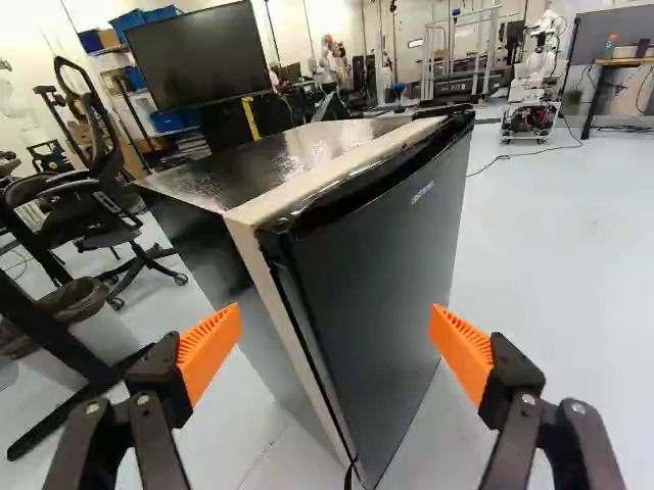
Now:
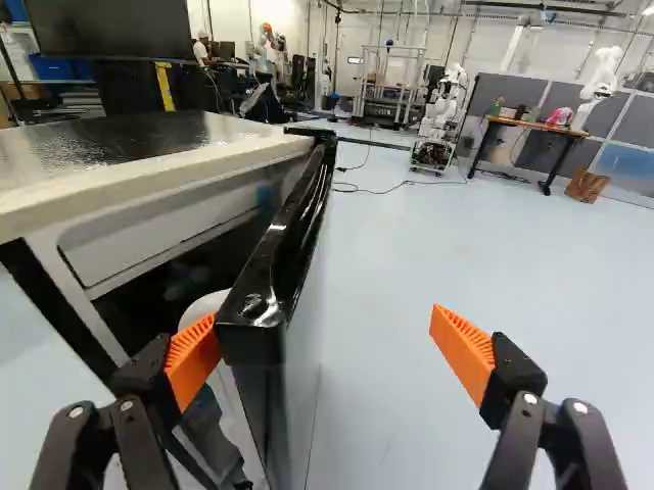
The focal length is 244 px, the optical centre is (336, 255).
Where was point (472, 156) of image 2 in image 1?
[584, 112]
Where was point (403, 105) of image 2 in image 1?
[480, 74]
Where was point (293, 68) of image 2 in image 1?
[354, 71]
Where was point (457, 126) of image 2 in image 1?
[558, 80]
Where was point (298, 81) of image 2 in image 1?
[360, 81]
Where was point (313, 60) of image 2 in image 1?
[372, 57]
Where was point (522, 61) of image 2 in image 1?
out of view
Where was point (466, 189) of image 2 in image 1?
[581, 152]
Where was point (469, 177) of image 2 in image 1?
[583, 137]
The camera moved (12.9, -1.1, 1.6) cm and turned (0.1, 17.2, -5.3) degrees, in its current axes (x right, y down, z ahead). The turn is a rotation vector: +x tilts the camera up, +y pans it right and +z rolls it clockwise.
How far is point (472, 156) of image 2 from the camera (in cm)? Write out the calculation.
Same point in image 1: (584, 112)
Lens distortion: too large to triangulate
Depth ≈ 343.8 cm
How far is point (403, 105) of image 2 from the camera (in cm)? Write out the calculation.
Same point in image 1: (480, 74)
Lens distortion: small
With the camera's turn undone = (480, 74) rotated by (-0.1, -17.2, 5.3) degrees = (407, 106)
Parallax in x = 407 - 403 = 4 px, too small to triangulate
Depth ≈ 545.4 cm
